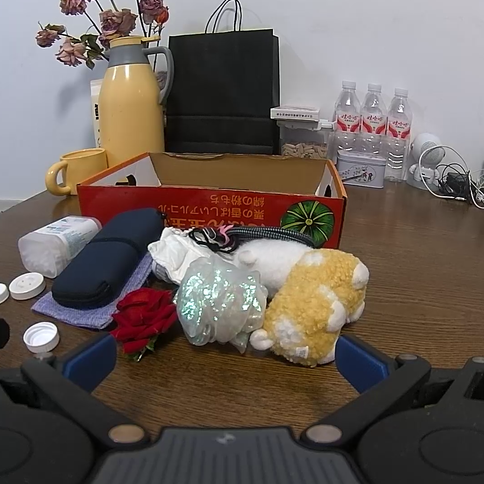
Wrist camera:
Operator: left or right: which way does the yellow plush toy go to reach the iridescent pouch?
1. right
2. left
Robot: 2
Operator: Would getting the iridescent pouch to the yellow jug involve moving it closer to the camera or farther from the camera?
1. farther
2. closer
Robot: 1
Operator: Pretend the robot grabs the black paper bag located at (224, 93) and brings it to the yellow plush toy. Does the gripper carry it left or right in the frame?
1. right
2. left
Robot: 1
Operator: In comparison with the iridescent pouch, is the yellow jug positioned left or right in the photo?
1. right
2. left
Robot: 2
Operator: To put the yellow mug where the black paper bag located at (224, 93) is, should it go right or left in the photo?
1. right
2. left
Robot: 1
Operator: Toward the yellow plush toy in the image: is the black paper bag located at (224, 93) moved up or down?
1. up
2. down
Robot: 2
